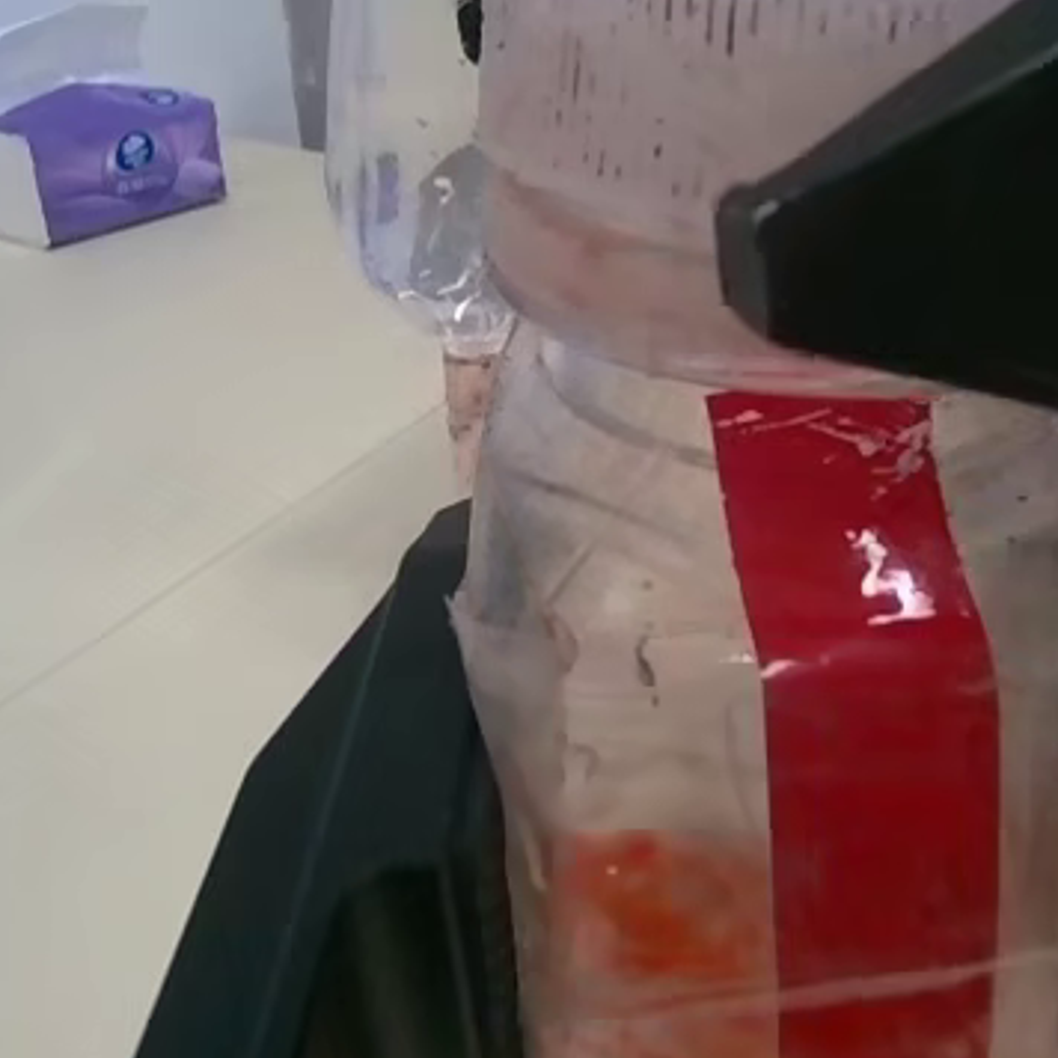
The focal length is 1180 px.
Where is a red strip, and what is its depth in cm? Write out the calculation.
Position in the image: (866, 625)
Endpoints: (768, 759), (996, 734)
Span in the image = sqrt((996 - 768)**2 + (759 - 734)**2) = 229 px
Real span ~ 1.1 cm
Depth = focal length * real span / span in the image = 1180 * 1.1 / 229 = 5.7 cm
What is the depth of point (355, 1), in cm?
25.2
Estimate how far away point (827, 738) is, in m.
0.058
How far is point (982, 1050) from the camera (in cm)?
6.4
